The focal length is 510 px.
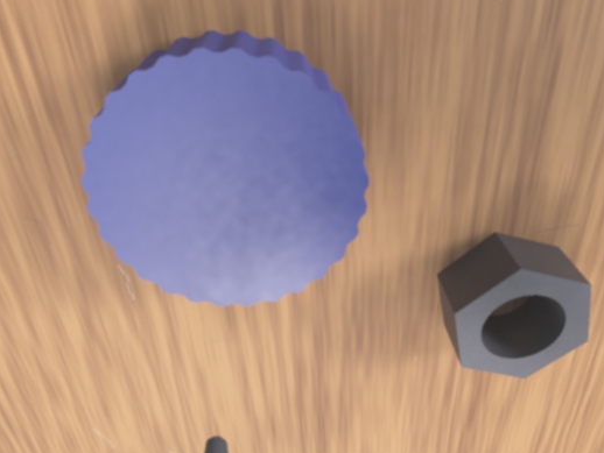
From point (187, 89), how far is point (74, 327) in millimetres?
85

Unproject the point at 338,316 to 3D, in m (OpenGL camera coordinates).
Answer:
(0.010, -0.025, -0.144)

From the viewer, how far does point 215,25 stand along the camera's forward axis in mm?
105

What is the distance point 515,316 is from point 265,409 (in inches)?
3.21

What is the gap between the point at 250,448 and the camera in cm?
17.2

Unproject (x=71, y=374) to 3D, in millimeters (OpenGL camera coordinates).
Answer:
(-69, -44, -152)

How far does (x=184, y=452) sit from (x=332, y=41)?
14.0 cm

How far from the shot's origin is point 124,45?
10.6cm

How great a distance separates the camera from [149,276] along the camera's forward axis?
114 millimetres

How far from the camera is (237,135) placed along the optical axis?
9.8 cm

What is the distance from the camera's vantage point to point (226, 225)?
108mm

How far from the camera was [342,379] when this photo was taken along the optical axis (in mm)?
157

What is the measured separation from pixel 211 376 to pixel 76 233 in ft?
0.194

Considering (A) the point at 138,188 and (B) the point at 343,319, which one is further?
(B) the point at 343,319

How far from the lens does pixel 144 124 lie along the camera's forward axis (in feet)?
0.316

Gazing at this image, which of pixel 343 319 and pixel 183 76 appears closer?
pixel 183 76
